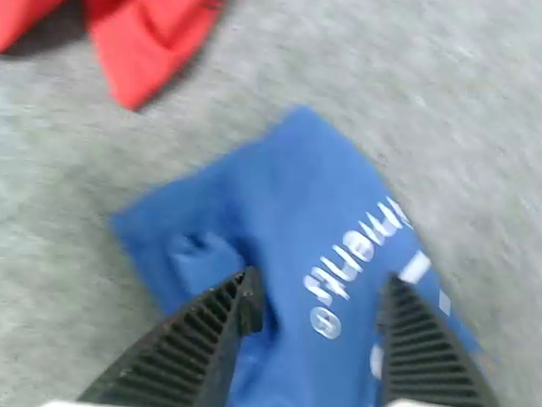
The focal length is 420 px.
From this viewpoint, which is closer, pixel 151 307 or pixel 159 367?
pixel 159 367

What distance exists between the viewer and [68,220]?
0.241 m

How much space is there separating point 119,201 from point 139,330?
72 millimetres

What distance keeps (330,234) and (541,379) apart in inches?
6.09

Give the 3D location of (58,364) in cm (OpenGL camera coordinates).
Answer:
(-11.3, -8.6, -23.0)

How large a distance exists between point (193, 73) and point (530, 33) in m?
0.220

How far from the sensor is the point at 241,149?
0.793ft

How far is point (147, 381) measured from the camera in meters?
0.086

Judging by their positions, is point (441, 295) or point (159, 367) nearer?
point (159, 367)

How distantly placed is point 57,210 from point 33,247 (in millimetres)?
24

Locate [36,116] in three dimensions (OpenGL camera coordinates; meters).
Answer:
(-0.133, 0.049, -0.249)

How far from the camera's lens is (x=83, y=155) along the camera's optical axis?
24.7cm

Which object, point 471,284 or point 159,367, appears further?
point 471,284

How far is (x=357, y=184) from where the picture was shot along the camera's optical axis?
24.2 centimetres

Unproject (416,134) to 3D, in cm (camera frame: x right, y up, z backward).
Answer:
(9.0, 4.2, -25.9)

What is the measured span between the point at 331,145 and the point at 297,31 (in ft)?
0.250

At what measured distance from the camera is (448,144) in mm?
259

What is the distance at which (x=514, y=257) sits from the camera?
0.826 ft

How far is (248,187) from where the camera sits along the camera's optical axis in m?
0.235

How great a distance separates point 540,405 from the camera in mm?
240

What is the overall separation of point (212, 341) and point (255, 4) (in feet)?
0.743
